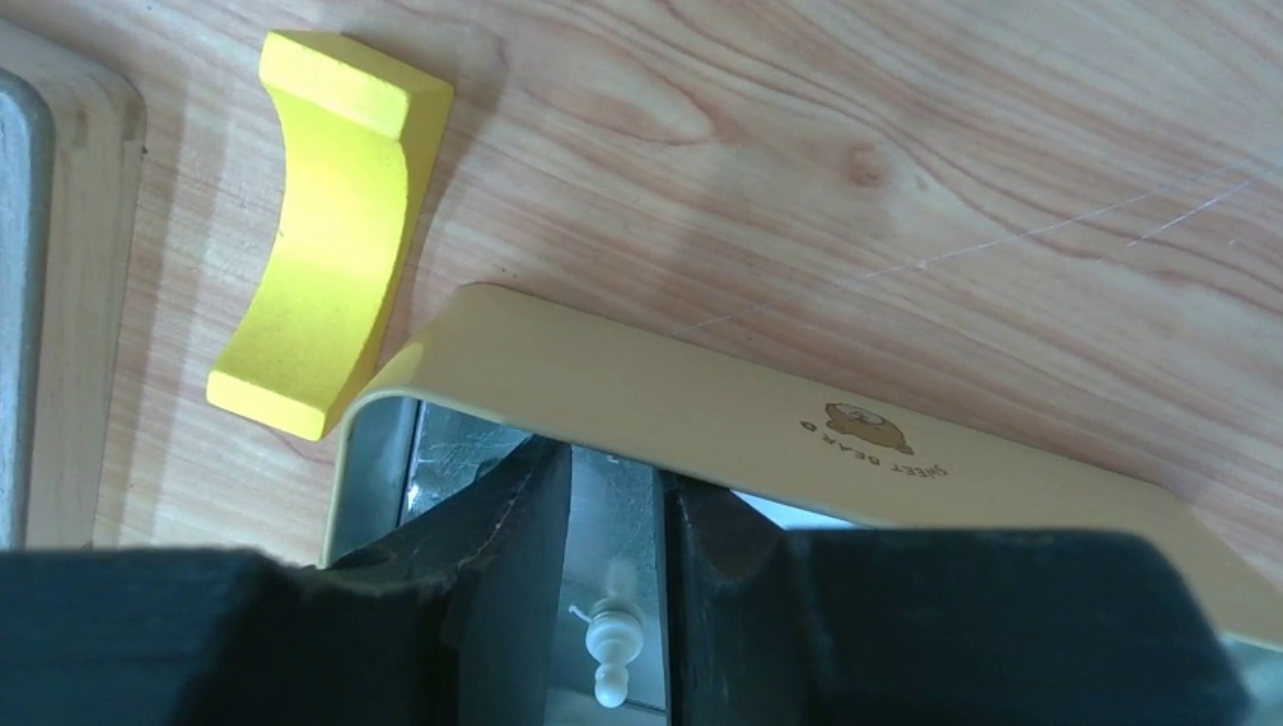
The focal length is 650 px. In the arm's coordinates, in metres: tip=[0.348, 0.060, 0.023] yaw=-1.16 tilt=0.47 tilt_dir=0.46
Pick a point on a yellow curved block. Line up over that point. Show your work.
Yellow curved block: pixel (362, 106)
Where the gripper would land: (612, 418)
Offset right in the image ≈ -0.037 m
Offset up in the image ≈ 0.073 m
Image right, in the arm's axes = (cos(yaw), sin(yaw)) = (cos(-1.16), sin(-1.16)) = (0.399, -0.917)
Image up, in the arm's axes = (-sin(yaw), cos(yaw)) = (0.917, 0.399)
Move = offset right · image right + offset up · image up = -0.037 · (0.399, -0.917) + 0.073 · (0.917, 0.399) = (0.052, 0.063) m
New position = tip + move = (0.348, 0.060) + (0.052, 0.063) = (0.400, 0.123) m
Length of the move = √(0.052² + 0.063²) = 0.082 m
Lined up before the move (within 0.02 m)? 0.082 ≥ 0.02, so no
